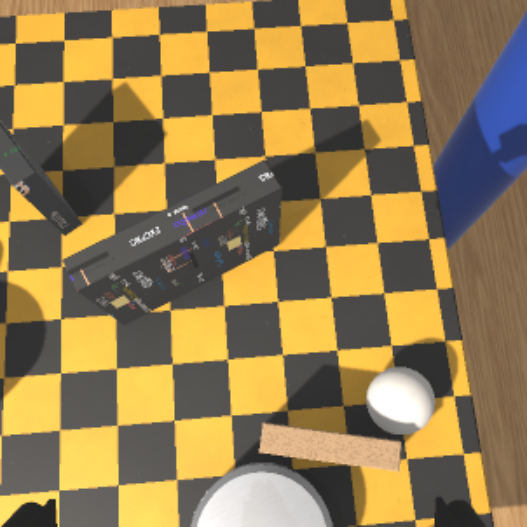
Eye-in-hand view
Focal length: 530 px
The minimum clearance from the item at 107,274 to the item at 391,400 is 115mm.
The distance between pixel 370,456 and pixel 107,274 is 178mm.
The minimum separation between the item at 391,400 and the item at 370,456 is 5mm.
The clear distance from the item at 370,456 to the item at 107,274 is 106mm.
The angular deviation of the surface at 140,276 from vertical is 0 degrees.
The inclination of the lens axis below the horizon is 72 degrees.
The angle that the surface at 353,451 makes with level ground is 0 degrees.
